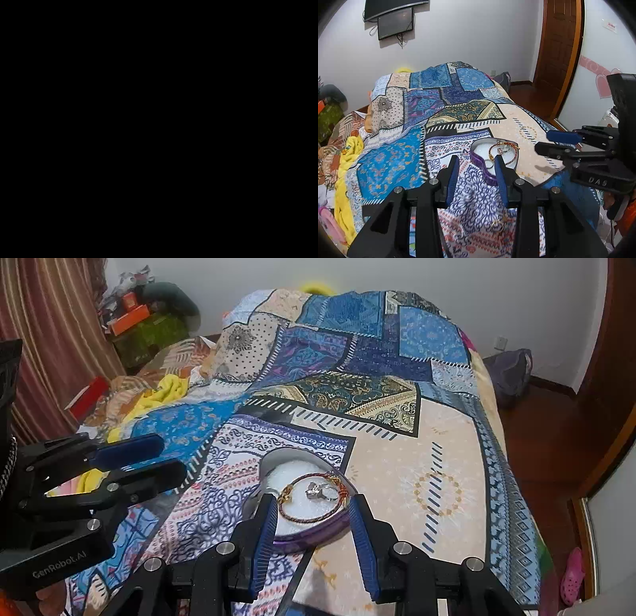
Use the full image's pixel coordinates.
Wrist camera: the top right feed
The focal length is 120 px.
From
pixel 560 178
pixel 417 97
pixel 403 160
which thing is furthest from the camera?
pixel 417 97

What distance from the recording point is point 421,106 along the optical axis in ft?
1.635

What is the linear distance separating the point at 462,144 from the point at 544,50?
2062 millimetres

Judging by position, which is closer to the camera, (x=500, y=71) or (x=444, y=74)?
(x=444, y=74)

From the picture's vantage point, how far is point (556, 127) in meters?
1.119

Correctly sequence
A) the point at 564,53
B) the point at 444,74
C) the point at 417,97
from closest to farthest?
the point at 417,97 < the point at 444,74 < the point at 564,53

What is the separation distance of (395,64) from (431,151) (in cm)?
133.9

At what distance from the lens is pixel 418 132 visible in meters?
0.302

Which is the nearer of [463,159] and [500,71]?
[463,159]

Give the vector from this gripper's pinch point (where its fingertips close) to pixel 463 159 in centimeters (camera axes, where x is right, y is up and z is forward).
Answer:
(-2.8, -3.0, 11.5)

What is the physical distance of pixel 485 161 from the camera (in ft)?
0.719

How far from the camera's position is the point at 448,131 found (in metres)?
0.292

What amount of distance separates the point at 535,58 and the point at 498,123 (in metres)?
2.048

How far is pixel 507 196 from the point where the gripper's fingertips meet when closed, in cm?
6.9

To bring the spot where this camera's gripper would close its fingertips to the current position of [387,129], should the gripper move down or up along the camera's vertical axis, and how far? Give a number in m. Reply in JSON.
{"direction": "up", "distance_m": 0.030}

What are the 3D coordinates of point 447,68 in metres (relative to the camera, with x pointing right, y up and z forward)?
(-0.192, 0.376, 0.696)

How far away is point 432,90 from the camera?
1.901 ft

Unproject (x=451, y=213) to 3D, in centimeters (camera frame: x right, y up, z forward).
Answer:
(-4.5, -14.4, 16.7)

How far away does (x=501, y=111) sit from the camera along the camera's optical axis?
393 mm

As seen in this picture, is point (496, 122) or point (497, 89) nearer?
point (496, 122)

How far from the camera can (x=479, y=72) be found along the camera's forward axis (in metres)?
0.743

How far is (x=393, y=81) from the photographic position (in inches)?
21.39

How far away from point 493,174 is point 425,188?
140 mm

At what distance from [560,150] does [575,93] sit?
3.756 feet

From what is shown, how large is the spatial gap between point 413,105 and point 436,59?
1.001m

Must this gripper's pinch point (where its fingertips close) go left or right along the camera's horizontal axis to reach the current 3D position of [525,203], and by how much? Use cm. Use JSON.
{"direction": "right", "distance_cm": 2.7}

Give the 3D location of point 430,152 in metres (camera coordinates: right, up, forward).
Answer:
(-0.100, -0.053, 0.244)
